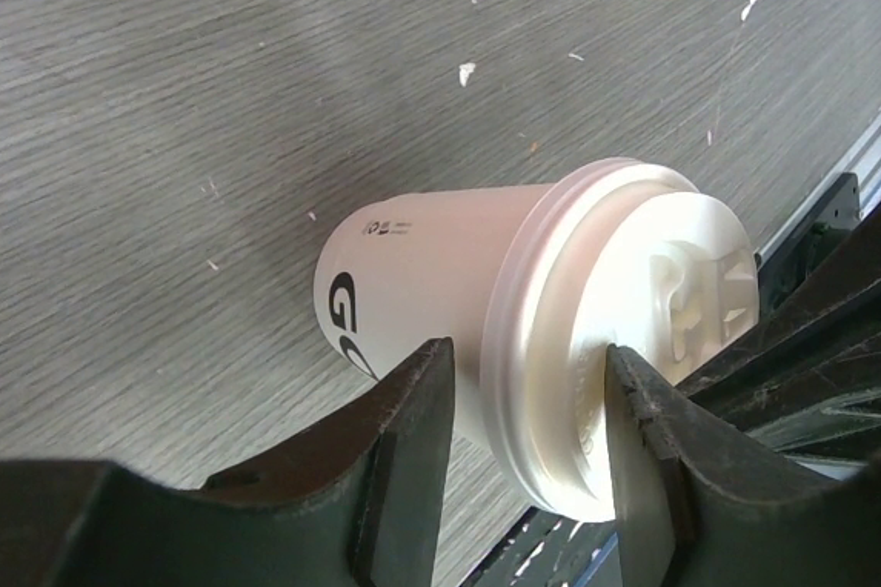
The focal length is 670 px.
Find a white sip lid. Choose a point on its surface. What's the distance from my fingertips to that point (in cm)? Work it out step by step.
Where the fingertips would meet: pixel (525, 356), depth ≈ 14.9 cm
White sip lid: pixel (629, 260), depth ≈ 14.7 cm
Ahead = object depth - fingertip depth = 14.7 - 14.9 = -0.2 cm
Right of the fingertips ≈ 2.3 cm
Down from the fingertips ≈ -2.1 cm
Straight-line distance = √(ahead² + right² + down²) = √((-0.2)² + 2.3² + (-2.1)²) = 3.1 cm
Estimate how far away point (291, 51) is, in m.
0.204
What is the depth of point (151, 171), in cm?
18.0
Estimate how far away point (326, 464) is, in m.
0.078
